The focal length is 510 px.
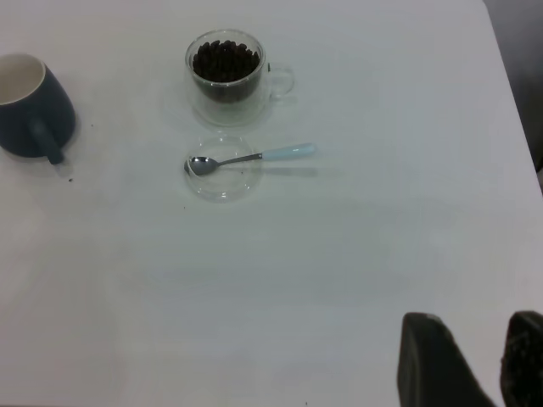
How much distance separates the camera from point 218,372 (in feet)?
1.489

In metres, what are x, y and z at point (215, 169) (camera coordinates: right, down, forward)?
(-0.057, -0.043, 0.566)

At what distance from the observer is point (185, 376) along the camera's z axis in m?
0.452

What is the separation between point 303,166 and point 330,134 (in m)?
0.055

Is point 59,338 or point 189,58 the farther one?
point 189,58

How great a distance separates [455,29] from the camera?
669mm

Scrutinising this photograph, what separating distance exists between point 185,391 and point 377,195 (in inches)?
10.68

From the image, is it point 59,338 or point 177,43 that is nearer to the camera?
point 59,338

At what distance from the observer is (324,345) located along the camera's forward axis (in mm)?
464

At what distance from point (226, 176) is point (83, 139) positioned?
0.172 meters

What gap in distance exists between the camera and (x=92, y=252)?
51.6 centimetres

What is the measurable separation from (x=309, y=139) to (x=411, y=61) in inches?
6.96

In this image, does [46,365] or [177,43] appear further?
[177,43]

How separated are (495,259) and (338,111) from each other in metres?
0.235

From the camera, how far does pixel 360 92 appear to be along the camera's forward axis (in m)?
0.617

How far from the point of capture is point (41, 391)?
0.448 m

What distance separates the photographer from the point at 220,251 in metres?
0.514

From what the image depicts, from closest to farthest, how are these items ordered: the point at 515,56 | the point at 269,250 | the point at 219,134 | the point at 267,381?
the point at 267,381 → the point at 269,250 → the point at 219,134 → the point at 515,56

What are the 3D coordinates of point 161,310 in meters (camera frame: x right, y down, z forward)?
(-0.099, 0.096, 0.484)

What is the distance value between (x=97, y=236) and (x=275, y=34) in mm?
347

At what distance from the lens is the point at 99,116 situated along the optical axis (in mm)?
605

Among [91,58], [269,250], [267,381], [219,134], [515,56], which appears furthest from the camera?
[515,56]

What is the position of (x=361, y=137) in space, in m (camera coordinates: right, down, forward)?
(0.106, -0.080, 0.583)
